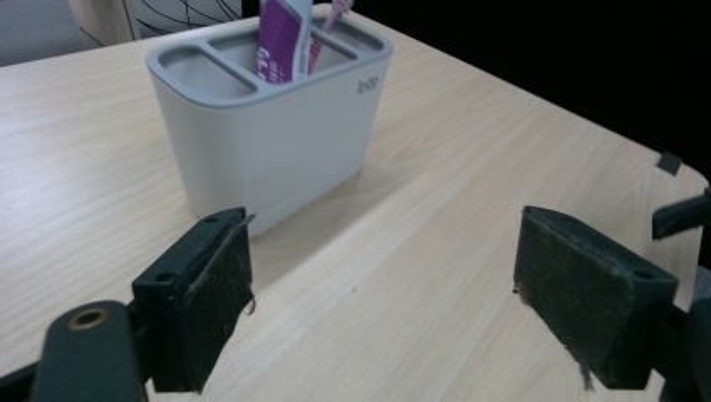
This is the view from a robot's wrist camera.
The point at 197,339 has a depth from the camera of 69 millimeters.
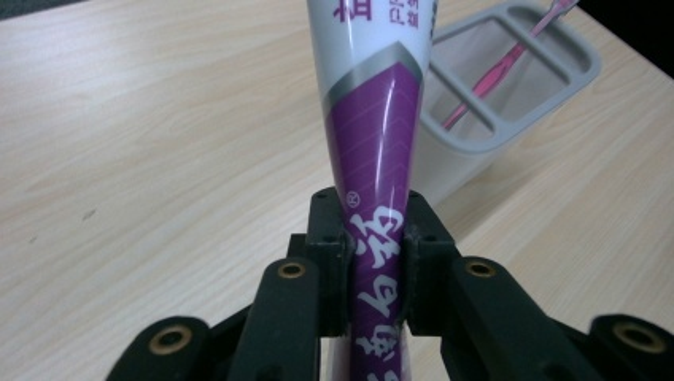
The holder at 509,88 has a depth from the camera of 248 millimeters.
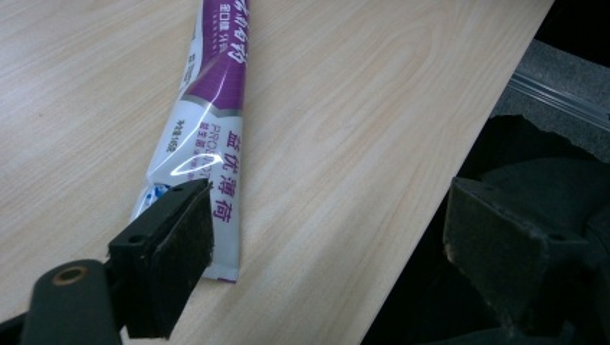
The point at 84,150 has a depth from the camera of 147 millimeters.
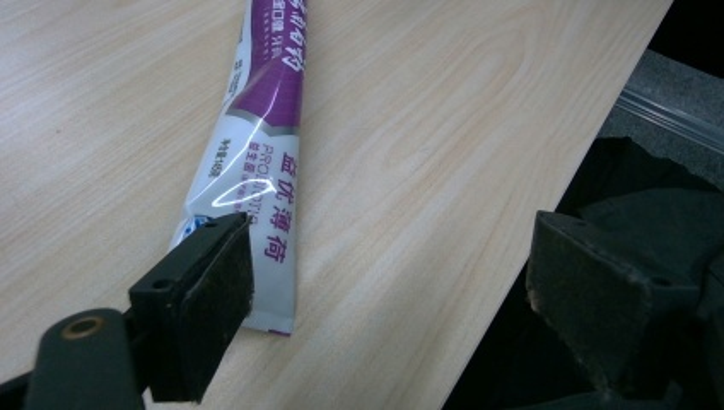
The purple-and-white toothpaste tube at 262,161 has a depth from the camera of 124 millimeters.
